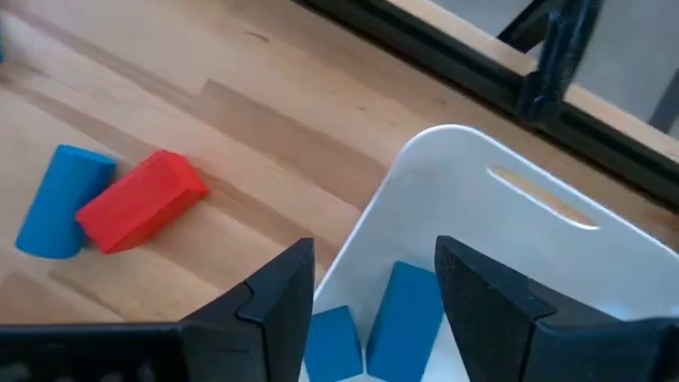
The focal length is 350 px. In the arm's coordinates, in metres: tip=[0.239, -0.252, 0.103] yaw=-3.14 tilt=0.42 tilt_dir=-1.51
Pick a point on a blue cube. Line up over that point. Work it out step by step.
Blue cube: at (333, 357)
Going straight down, the gripper lands at: (367, 230)
Offset right in the picture ≈ -0.019 m
Offset up in the picture ≈ -0.069 m
Picture right, in the arm's axes = (cos(yaw), sin(yaw)) = (cos(-3.14), sin(-3.14)) = (-1.000, -0.002)
Picture up, in the arm's axes = (-sin(yaw), cos(yaw)) = (0.002, -1.000)
Move = offset right × picture right + offset up × picture up = -0.019 × (-1.000, -0.002) + (-0.069) × (0.002, -1.000) = (0.019, 0.069) m
New position = tip + move = (0.239, -0.252) + (0.019, 0.069) = (0.258, -0.183) m
Distance to move = √(0.019² + 0.069²) = 0.072 m
Already lined up (within 0.02 m)? 0.072 ≥ 0.02, so no
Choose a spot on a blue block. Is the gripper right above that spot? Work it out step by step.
Blue block: at (79, 175)
Going straight down, the gripper lands at: (367, 230)
Offset right in the picture ≈ -0.167 m
Offset up in the picture ≈ 0.032 m
Picture right, in the arm's axes = (cos(yaw), sin(yaw)) = (cos(-3.14), sin(-3.14)) = (-1.000, -0.002)
Picture up, in the arm's axes = (-sin(yaw), cos(yaw)) = (0.002, -1.000)
Move = offset right × picture right + offset up × picture up = -0.167 × (-1.000, -0.002) + 0.032 × (0.002, -1.000) = (0.167, -0.032) m
New position = tip + move = (0.239, -0.252) + (0.167, -0.032) = (0.406, -0.284) m
Distance to move = √(0.167² + (-0.032)²) = 0.170 m
Lined up (within 0.02 m)? 0.170 ≥ 0.02, so no
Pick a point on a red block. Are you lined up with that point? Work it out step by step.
Red block: at (144, 201)
Going straight down, the gripper lands at: (367, 230)
Offset right in the picture ≈ -0.127 m
Offset up in the picture ≈ 0.017 m
Picture right, in the arm's axes = (cos(yaw), sin(yaw)) = (cos(-3.14), sin(-3.14)) = (-1.000, -0.002)
Picture up, in the arm's axes = (-sin(yaw), cos(yaw)) = (0.002, -1.000)
Move = offset right × picture right + offset up × picture up = -0.127 × (-1.000, -0.002) + 0.017 × (0.002, -1.000) = (0.127, -0.017) m
New position = tip + move = (0.239, -0.252) + (0.127, -0.017) = (0.366, -0.269) m
Distance to move = √(0.127² + (-0.017)²) = 0.128 m
Lined up (within 0.02 m)? 0.128 ≥ 0.02, so no
